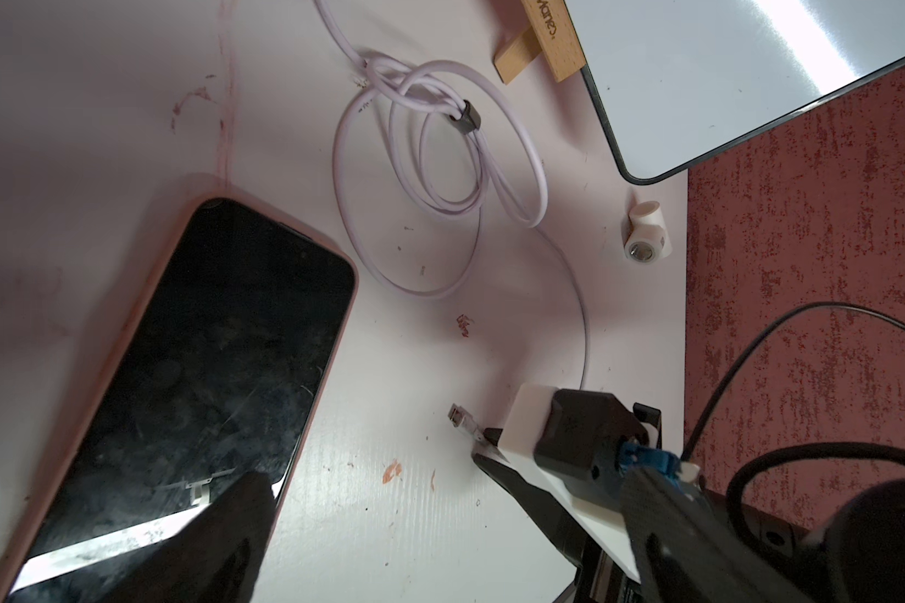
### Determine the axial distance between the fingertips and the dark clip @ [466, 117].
~179 mm.

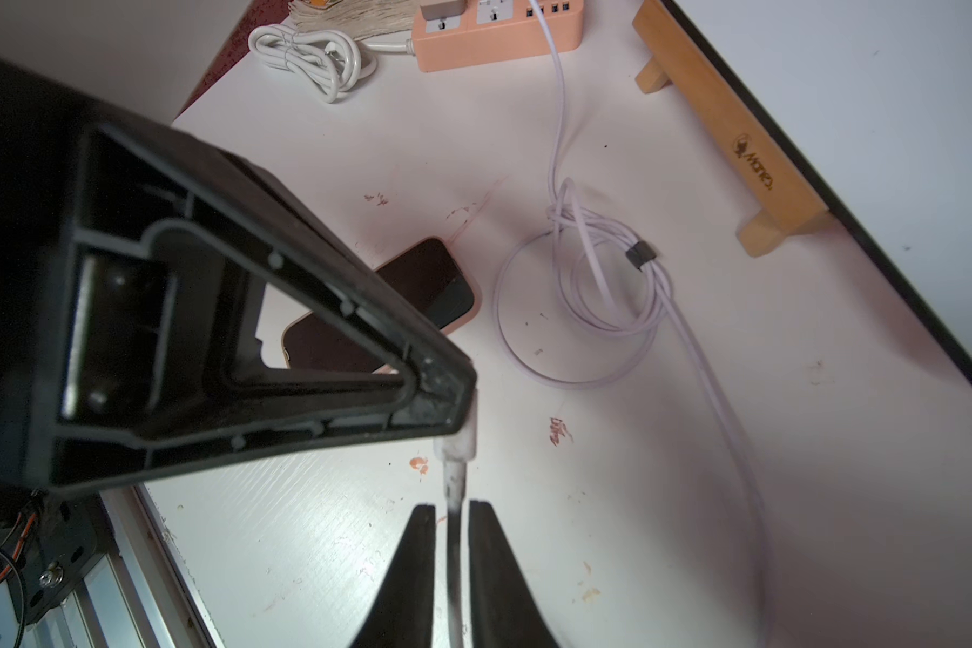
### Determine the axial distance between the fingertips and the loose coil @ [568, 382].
~136 mm.

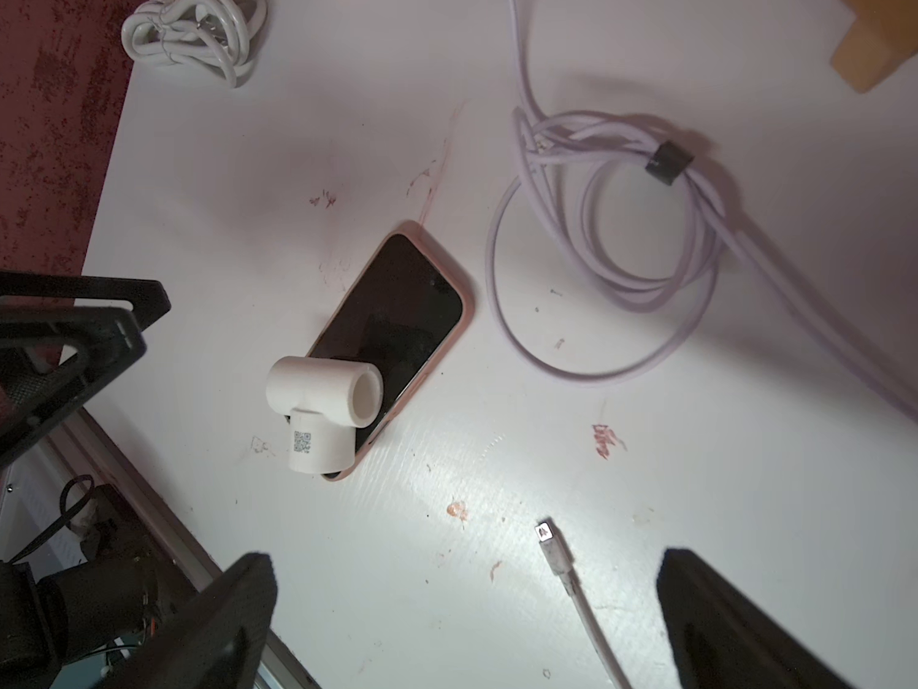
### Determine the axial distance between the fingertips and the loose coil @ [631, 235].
~140 mm.

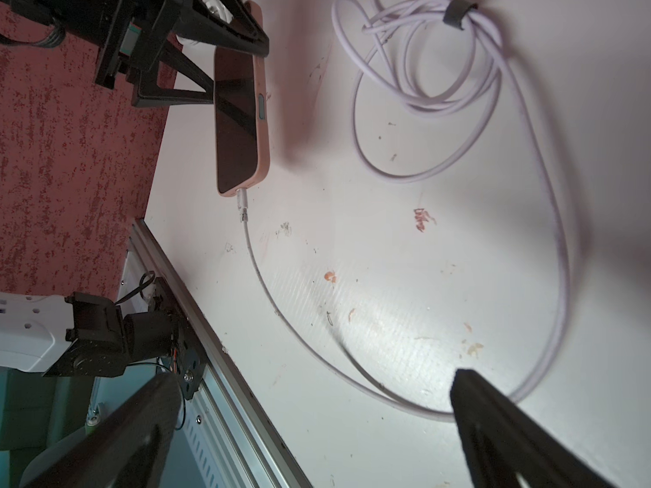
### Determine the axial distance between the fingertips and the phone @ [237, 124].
~191 mm.

